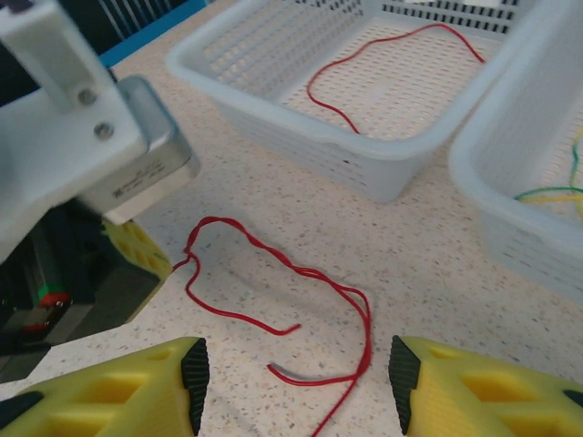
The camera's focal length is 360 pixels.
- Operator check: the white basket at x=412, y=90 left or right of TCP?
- right
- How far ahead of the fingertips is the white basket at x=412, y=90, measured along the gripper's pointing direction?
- around 346 millimetres
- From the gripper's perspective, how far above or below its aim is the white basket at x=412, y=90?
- up 30 millimetres
